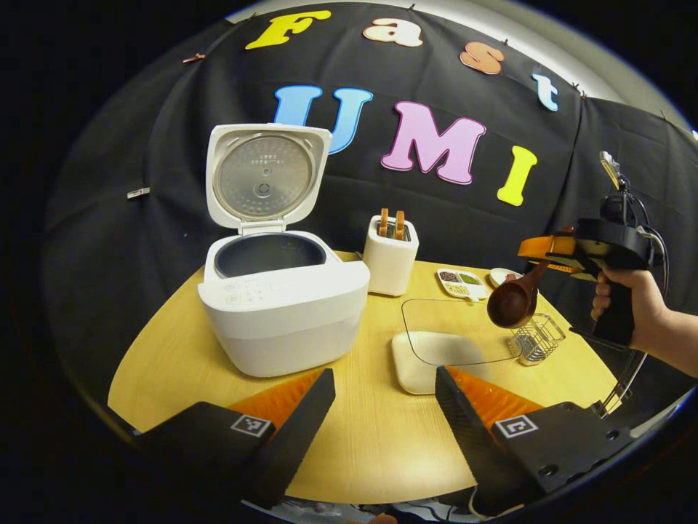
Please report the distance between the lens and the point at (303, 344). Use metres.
Estimated at 0.293 metres.
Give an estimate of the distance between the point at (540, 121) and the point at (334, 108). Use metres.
0.822 metres
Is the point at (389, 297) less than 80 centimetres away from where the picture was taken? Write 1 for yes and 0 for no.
1
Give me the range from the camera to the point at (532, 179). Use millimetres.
Around 668 millimetres.
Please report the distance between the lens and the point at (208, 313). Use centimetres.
The point at (208, 313) sits about 23.3 centimetres away.
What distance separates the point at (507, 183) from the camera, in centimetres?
That's 70.5 centimetres.
